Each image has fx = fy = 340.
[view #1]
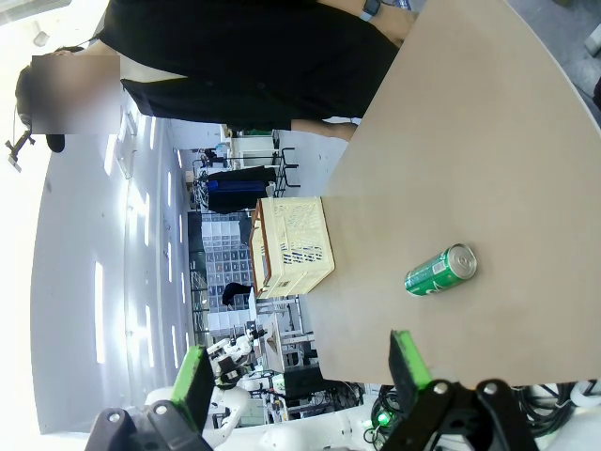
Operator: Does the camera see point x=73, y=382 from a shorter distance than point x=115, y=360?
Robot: Yes.
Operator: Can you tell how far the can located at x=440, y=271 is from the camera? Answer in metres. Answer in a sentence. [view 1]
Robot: It's roughly 0.46 metres from the lens.
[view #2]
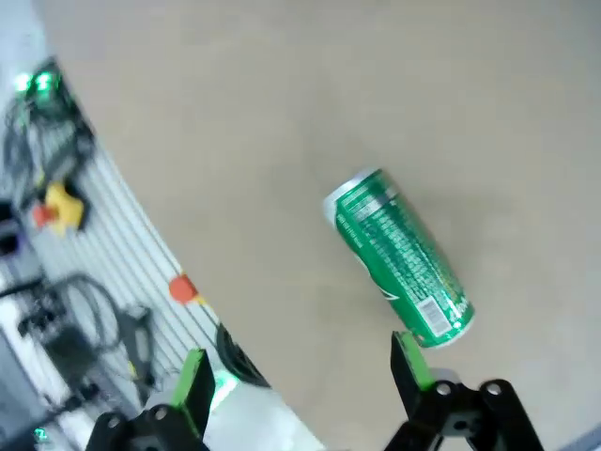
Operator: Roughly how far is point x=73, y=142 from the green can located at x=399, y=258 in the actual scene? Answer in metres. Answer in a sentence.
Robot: They're about 0.56 metres apart.
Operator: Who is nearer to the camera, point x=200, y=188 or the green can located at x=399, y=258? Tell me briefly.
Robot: Should be the green can located at x=399, y=258.
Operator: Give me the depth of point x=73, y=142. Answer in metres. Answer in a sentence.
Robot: Its depth is about 0.48 metres.
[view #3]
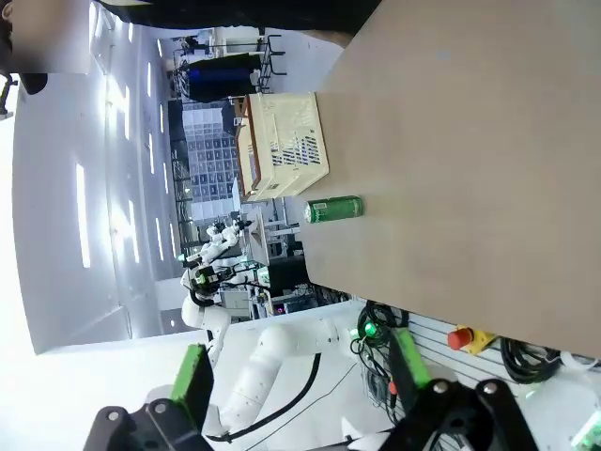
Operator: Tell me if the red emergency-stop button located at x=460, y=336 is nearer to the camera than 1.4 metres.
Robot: Yes.
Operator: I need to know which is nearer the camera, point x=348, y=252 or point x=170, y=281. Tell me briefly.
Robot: Point x=348, y=252, it seems.
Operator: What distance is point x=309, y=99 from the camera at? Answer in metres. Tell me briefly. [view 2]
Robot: 0.26 metres.
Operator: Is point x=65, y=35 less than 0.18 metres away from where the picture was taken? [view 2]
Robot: No.
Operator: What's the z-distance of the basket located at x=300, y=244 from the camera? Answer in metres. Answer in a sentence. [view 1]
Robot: It's about 1.03 metres away.
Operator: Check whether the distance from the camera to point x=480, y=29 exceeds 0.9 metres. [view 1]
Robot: No.
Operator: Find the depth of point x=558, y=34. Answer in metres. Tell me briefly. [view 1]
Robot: Estimated at 0.88 metres.
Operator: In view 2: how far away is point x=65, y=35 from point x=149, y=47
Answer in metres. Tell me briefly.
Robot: About 0.19 metres apart.
